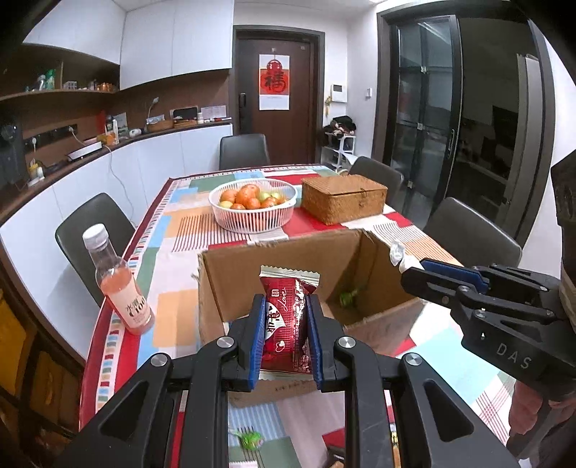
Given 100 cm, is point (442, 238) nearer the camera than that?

Yep

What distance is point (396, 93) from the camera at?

139.7 cm

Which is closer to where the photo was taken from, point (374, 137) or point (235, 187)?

Point (235, 187)

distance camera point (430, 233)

65.0 cm

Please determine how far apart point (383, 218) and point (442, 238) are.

22.5 cm

